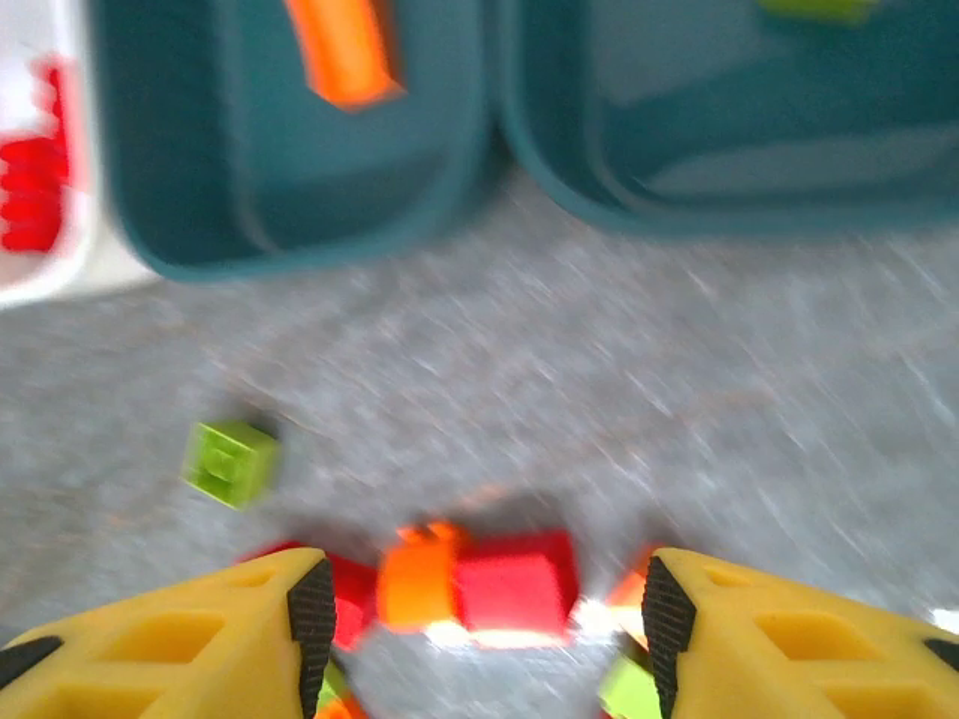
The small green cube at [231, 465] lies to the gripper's left.
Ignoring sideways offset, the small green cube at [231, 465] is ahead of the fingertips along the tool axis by 15.4 cm.
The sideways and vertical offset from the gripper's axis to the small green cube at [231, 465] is 11.9 cm to the left and 9.3 cm down.
